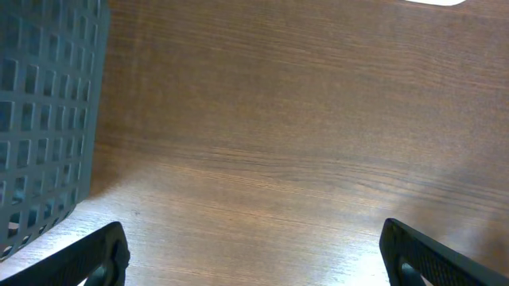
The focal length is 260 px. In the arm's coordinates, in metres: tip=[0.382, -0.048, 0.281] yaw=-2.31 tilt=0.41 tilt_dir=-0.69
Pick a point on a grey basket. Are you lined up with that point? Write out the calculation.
Grey basket: at (53, 30)
Going straight down, the gripper lands at: (259, 158)
Error right in the image ≈ -0.214 m
Error up in the image ≈ 0.142 m
Image right, in the arm's axes = (cos(yaw), sin(yaw)) = (cos(-2.31), sin(-2.31)) = (-0.674, -0.739)
Image up, in the arm's axes = (-sin(yaw), cos(yaw)) = (0.739, -0.674)
Move = error right × image right + error up × image up = -0.214 × (-0.674, -0.739) + 0.142 × (0.739, -0.674) = (0.249, 0.062) m
New position = tip + move = (0.382, -0.048) + (0.249, 0.062) = (0.631, 0.014) m
Distance to move = √(0.249² + 0.062²) = 0.257 m
Lined up (within 0.02 m)? 0.257 ≥ 0.02, so no
